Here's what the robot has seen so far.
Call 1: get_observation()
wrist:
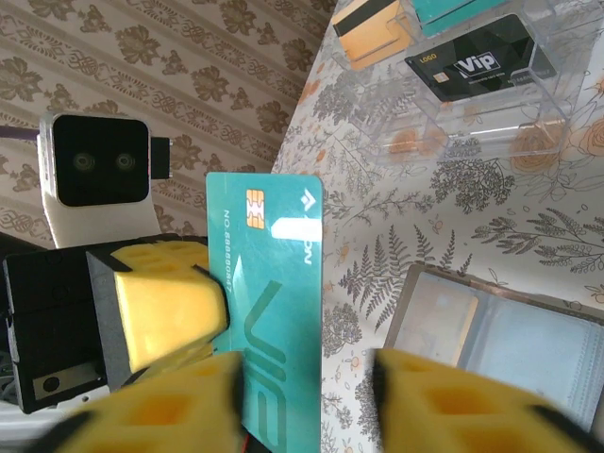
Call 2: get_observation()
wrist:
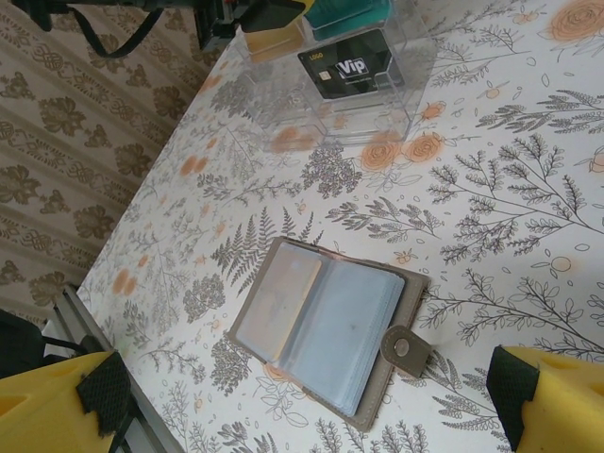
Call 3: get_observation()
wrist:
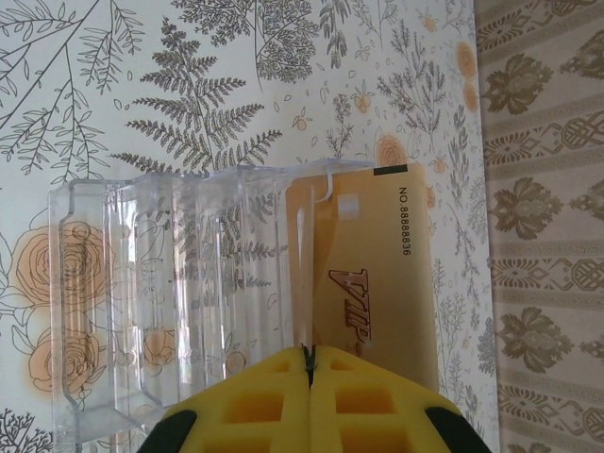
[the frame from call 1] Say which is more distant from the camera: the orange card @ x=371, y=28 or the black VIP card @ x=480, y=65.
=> The orange card.
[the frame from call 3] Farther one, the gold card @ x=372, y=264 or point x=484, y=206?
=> Point x=484, y=206.
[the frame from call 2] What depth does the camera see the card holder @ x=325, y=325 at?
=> 26.8 cm.
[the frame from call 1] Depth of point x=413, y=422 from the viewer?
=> 6.4 cm.
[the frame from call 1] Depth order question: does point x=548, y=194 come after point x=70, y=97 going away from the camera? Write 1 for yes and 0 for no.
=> 0
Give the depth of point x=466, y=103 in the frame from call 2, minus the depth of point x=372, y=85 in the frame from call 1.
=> -18.3 cm.
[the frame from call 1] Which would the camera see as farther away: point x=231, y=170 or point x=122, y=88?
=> Point x=231, y=170.
